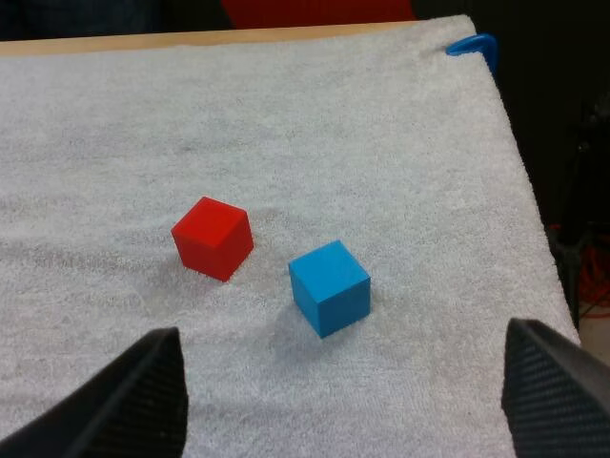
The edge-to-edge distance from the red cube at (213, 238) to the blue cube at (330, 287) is 2.0 inches.
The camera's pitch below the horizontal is 45 degrees.
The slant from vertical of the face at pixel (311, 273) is 88 degrees.
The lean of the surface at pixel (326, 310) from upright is 0 degrees.
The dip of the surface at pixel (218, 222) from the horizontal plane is 1 degree.
